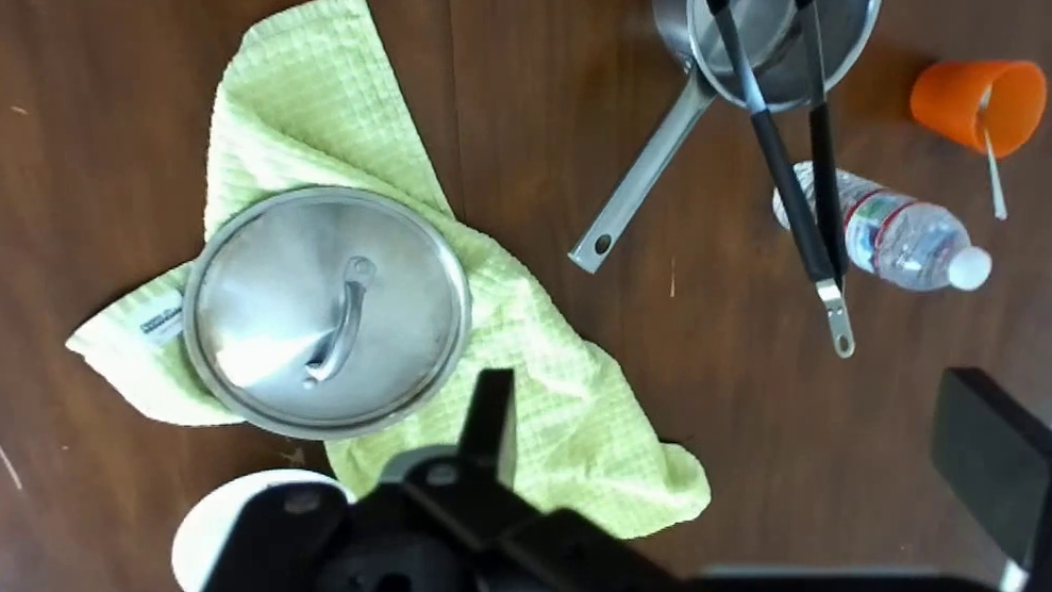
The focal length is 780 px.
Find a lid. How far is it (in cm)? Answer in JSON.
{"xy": [327, 298], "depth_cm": 53.7}
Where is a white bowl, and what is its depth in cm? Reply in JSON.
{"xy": [204, 530], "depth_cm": 57.4}
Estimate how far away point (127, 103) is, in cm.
46.0
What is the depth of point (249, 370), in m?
0.541
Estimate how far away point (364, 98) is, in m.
0.502
